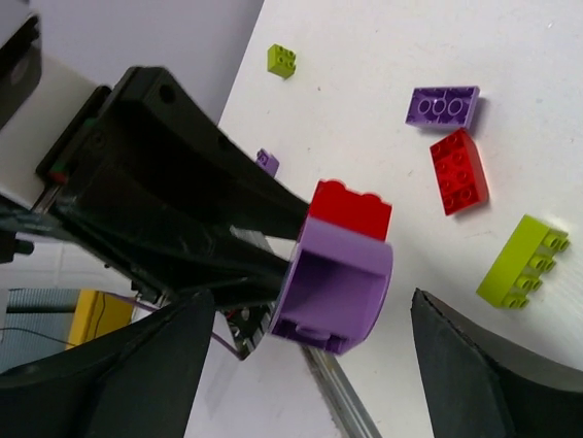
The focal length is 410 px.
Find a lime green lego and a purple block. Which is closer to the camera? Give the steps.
Lime green lego: pixel (525, 258), depth ≈ 25.9 cm
Purple block: pixel (333, 294), depth ≈ 13.7 cm
Depths: 13.7 < 25.9
Closer to the camera: purple block
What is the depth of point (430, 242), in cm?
35.6
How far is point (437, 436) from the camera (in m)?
0.116
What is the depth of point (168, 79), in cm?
16.7
